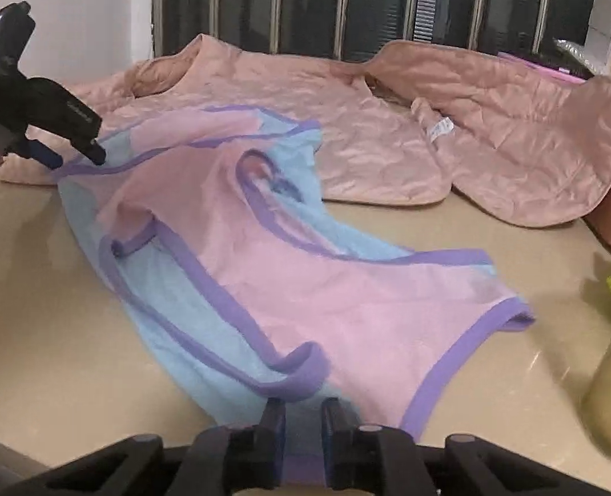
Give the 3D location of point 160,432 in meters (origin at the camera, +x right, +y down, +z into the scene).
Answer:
(-0.065, 0.080, 0.169)

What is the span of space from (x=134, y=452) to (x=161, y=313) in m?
0.16

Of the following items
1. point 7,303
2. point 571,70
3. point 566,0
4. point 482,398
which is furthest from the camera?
point 566,0

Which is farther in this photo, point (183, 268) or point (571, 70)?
point (571, 70)

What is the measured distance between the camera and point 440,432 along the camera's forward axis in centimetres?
17.6

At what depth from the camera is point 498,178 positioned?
0.43 metres

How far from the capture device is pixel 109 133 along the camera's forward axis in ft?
1.60

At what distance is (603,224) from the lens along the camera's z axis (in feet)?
1.15

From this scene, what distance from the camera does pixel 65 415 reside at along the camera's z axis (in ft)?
0.56

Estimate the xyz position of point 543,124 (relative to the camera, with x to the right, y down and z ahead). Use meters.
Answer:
(0.311, -0.173, 0.485)

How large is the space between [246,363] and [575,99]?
1.570 ft

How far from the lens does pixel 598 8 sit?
1.882 feet

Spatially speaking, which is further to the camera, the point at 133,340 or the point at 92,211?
the point at 92,211

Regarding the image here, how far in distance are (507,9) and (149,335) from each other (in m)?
0.88

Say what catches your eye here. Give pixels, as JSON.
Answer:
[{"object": "pink-blue garment", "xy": [305, 289]}]

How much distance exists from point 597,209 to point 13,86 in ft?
1.68

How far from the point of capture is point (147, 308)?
22.8 centimetres

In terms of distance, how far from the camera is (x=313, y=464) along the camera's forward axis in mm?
150
